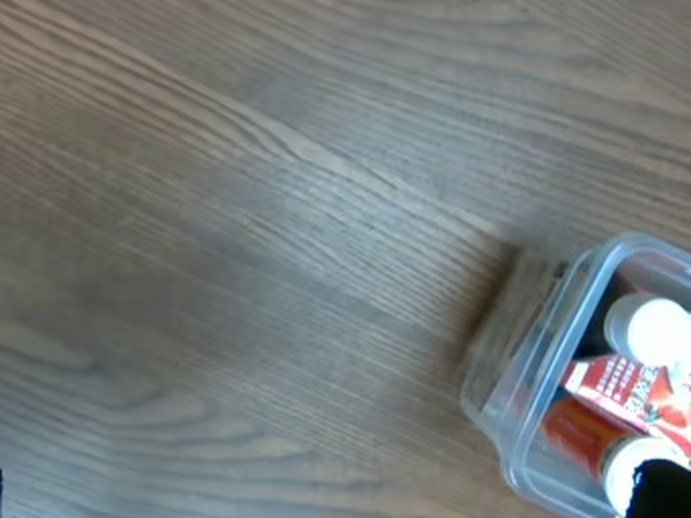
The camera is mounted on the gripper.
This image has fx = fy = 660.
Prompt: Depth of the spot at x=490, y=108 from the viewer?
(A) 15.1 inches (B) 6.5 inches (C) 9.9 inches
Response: (A) 15.1 inches

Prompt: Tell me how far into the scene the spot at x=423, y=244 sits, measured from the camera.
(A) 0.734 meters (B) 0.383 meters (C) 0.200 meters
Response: (B) 0.383 meters

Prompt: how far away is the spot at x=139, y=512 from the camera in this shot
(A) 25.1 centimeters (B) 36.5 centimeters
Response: (B) 36.5 centimeters

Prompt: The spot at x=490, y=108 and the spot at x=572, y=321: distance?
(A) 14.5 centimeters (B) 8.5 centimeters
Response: (A) 14.5 centimeters

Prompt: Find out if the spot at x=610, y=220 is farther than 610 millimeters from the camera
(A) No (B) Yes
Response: (A) No

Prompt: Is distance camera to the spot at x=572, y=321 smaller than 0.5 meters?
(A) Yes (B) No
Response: (A) Yes

